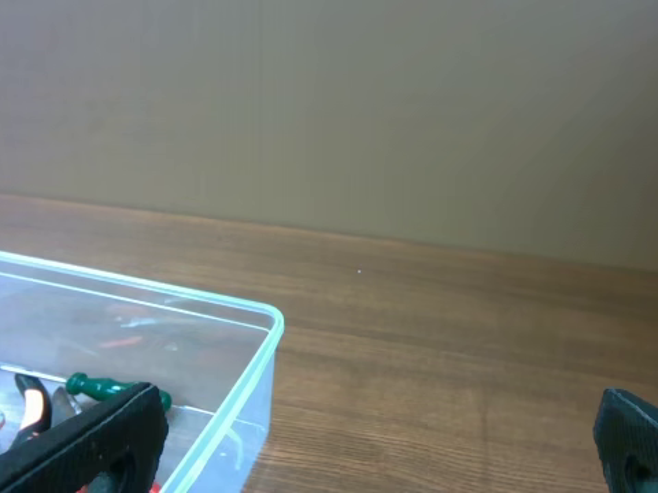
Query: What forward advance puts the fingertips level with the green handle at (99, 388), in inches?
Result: 6.7
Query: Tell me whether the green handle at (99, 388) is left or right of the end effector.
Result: left
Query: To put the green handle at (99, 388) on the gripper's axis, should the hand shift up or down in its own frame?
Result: down
